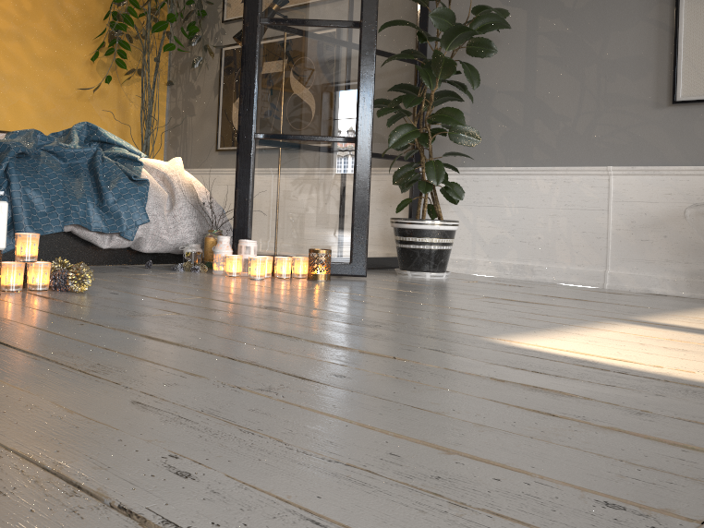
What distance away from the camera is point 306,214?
388 cm

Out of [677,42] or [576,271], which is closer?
[677,42]

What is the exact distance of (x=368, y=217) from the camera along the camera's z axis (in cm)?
387

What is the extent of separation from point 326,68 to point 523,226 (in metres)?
1.39

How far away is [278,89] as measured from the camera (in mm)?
3833

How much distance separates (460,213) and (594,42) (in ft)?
3.86

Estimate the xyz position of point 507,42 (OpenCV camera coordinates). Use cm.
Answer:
(85, -122, 444)

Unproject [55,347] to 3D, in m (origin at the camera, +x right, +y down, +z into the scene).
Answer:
(-0.64, 0.18, 1.76)

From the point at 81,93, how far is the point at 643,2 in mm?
4053

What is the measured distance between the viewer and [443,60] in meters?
3.76

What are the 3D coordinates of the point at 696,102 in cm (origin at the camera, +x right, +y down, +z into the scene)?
(157, -74, 376)

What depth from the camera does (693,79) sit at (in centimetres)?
376

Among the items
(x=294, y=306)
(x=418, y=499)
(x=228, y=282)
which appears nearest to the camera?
(x=418, y=499)

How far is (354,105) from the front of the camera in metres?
3.85

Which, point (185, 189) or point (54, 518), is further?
point (185, 189)

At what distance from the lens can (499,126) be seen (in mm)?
4490

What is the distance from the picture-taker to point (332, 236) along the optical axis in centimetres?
389

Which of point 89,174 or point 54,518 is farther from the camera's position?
point 89,174

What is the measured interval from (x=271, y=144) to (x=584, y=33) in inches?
67.2

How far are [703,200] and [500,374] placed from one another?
2477 millimetres

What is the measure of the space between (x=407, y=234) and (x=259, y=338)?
2.22 m

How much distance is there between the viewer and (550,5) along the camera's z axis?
14.0 feet

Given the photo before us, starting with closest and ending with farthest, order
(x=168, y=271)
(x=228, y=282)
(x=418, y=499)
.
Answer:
1. (x=418, y=499)
2. (x=228, y=282)
3. (x=168, y=271)
